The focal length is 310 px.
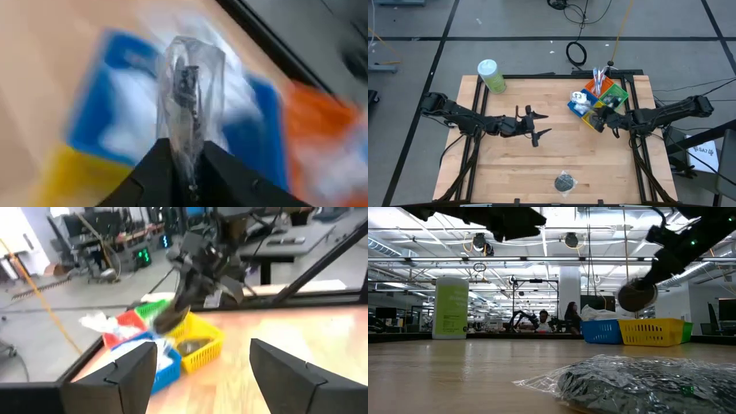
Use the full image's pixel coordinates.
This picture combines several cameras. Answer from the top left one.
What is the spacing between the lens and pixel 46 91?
0.261 meters

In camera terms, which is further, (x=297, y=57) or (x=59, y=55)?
(x=297, y=57)

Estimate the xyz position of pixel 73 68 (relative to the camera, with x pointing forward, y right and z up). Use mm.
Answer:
(286, -106, 33)

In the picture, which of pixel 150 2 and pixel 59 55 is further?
pixel 150 2

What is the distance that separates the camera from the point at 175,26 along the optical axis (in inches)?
14.78

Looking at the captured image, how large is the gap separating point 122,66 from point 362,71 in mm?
2167

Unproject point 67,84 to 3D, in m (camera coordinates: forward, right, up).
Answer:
(0.274, -0.107, 0.017)

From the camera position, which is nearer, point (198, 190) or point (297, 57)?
point (198, 190)

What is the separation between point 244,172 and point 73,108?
0.700 feet

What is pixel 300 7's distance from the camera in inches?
89.61

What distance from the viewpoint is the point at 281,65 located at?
1.297ft

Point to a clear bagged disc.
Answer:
(186, 97)

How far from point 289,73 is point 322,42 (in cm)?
191.0

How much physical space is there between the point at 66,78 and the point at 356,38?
2430 mm

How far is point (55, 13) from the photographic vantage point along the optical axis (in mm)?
320

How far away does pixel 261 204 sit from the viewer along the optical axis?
6.4 cm

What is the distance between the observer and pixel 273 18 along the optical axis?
2.067 m

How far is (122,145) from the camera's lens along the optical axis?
212 mm
